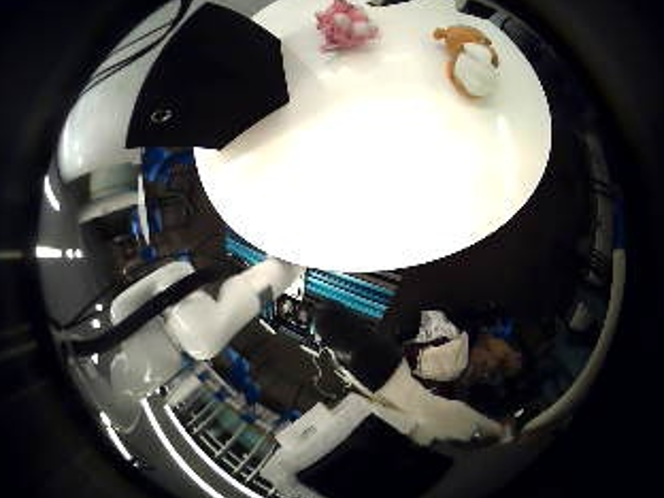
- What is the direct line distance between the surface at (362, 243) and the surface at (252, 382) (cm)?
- 302.4 centimetres
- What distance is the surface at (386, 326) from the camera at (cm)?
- 107.6 centimetres
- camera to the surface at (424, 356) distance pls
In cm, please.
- 74.6 centimetres
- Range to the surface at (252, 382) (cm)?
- 191.6 centimetres
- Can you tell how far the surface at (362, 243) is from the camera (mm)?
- 289 millimetres
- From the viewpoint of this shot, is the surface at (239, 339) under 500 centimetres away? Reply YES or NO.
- YES
